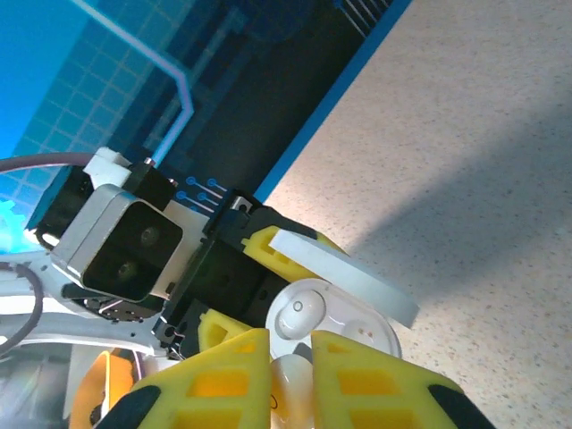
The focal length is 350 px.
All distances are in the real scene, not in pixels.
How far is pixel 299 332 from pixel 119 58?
60.4 centimetres

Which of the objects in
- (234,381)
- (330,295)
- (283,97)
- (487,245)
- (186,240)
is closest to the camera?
(234,381)

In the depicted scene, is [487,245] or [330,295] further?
[487,245]

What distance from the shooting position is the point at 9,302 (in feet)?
1.01

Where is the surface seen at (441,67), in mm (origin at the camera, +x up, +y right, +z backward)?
(225, 231, -518)

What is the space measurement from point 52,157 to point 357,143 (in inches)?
18.74

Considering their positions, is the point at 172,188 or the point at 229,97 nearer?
the point at 172,188

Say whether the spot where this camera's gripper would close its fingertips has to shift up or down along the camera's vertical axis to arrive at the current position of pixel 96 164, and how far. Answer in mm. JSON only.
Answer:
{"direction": "up", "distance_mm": 61}

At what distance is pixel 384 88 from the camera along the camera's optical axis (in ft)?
1.95

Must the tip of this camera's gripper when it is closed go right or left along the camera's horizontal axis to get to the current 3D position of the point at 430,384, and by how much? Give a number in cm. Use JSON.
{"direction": "right", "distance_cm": 2.4}

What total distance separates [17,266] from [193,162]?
42.7cm

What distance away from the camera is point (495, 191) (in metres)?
0.38

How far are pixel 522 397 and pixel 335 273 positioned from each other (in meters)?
0.28

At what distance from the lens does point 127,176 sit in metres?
0.16

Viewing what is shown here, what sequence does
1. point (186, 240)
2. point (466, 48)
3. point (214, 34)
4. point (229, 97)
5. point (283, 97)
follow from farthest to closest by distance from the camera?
point (283, 97)
point (229, 97)
point (214, 34)
point (466, 48)
point (186, 240)

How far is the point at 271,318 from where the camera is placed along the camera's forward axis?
152mm

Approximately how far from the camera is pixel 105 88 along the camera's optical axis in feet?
1.92

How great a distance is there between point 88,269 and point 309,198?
494 mm

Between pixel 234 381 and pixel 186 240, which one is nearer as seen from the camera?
pixel 234 381

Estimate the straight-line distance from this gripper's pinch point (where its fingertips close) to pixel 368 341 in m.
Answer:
0.04

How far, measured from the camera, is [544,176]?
13.70 inches

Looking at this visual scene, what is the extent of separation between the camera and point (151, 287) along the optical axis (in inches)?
6.61

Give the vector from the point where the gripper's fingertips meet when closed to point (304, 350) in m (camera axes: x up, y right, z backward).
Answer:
(-0.018, 0.005, -0.045)

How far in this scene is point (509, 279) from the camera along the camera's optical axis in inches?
13.05

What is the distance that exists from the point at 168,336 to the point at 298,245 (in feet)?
0.34

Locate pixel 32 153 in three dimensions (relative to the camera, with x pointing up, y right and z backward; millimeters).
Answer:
(110, -431, -586)

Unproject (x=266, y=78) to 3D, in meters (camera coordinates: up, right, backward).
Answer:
(0.275, -0.040, -0.685)
